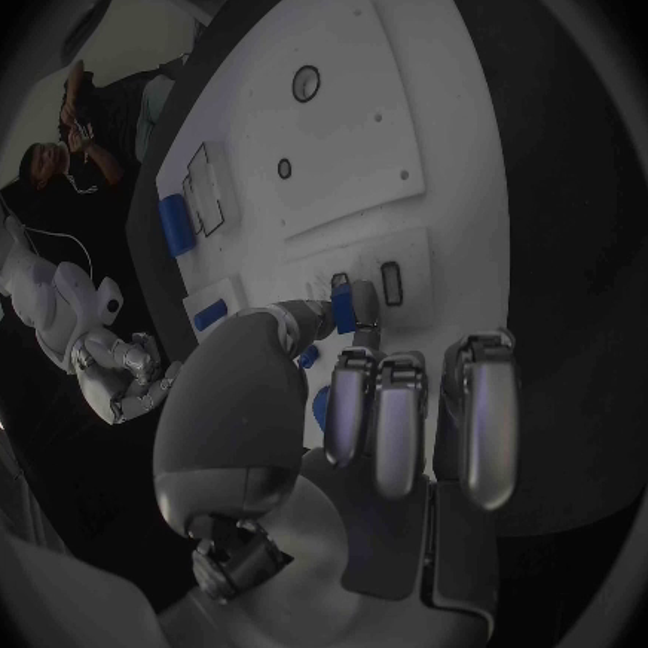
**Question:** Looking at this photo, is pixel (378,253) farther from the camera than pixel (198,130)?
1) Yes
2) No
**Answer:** 2) No

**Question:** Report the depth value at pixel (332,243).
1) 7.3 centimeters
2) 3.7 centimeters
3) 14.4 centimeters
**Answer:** 3) 14.4 centimeters

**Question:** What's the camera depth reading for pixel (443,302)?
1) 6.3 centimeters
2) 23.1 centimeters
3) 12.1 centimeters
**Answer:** 3) 12.1 centimeters

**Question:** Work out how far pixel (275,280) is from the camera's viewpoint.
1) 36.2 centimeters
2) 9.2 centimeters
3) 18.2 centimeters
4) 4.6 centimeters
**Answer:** 3) 18.2 centimeters

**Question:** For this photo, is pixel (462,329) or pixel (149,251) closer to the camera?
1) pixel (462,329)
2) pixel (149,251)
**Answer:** 1) pixel (462,329)

